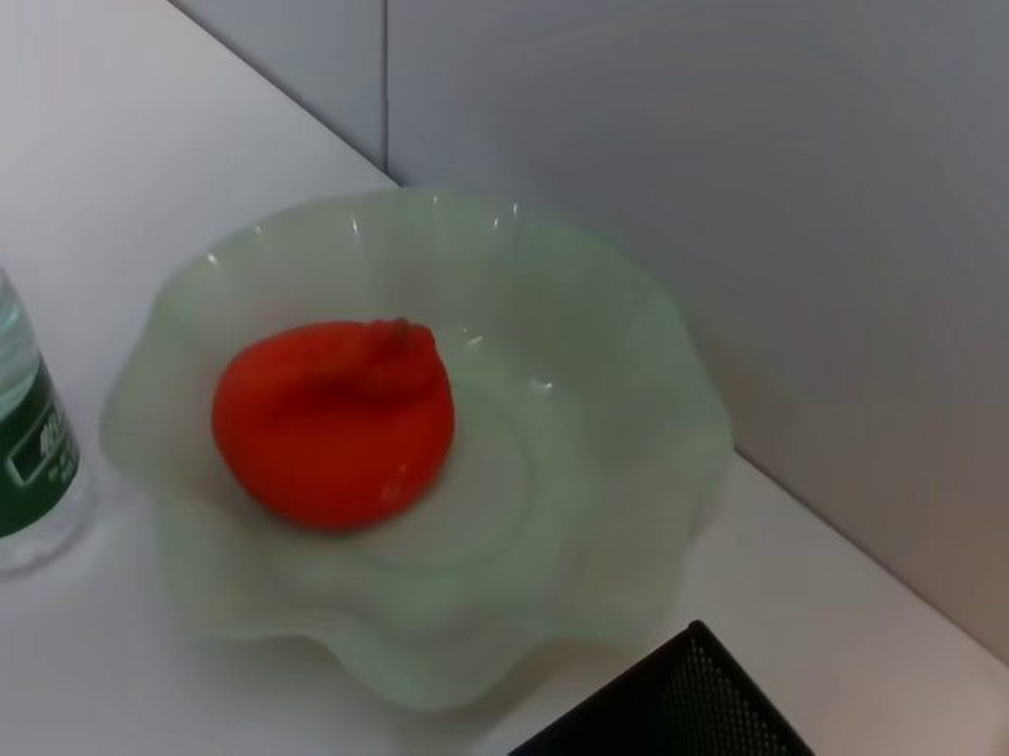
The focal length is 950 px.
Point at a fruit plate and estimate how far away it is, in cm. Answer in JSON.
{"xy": [631, 473], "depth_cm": 37.3}
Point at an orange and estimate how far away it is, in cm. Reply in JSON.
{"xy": [335, 421], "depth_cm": 33.6}
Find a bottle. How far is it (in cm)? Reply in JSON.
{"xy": [27, 455], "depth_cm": 30.2}
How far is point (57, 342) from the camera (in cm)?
41.0
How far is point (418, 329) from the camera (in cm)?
34.2
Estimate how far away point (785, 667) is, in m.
0.355
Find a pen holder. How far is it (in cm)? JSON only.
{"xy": [680, 707], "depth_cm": 23.2}
